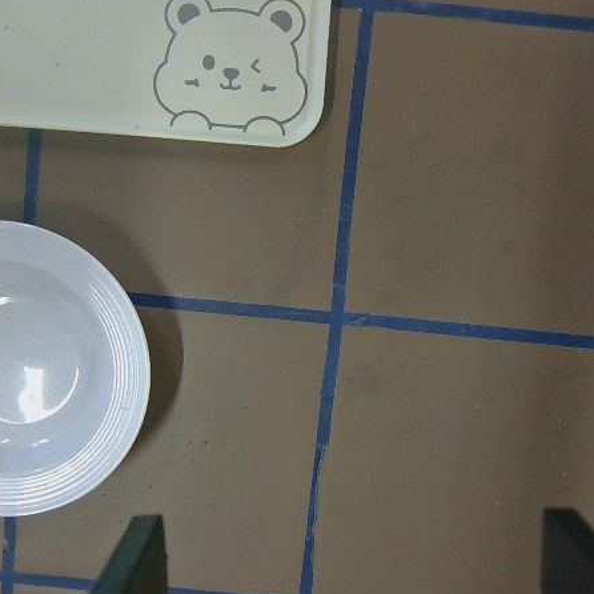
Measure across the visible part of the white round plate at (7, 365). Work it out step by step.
True size ≈ 22.3 cm
Edges: (12, 221), (12, 516)
Size in pixels = 516 - 221 = 295 px
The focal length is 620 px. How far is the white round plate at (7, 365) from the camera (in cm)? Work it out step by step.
Depth = focal length × true size / size in pixels = 620 × 22.3 / 295 = 46.9 cm
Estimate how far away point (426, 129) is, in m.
0.474
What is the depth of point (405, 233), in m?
0.481
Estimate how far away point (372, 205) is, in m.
0.480
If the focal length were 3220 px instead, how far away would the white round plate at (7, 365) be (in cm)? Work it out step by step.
Depth = focal length × true size / size in pixels = 3220 × 22.3 / 295 = 243.4 cm
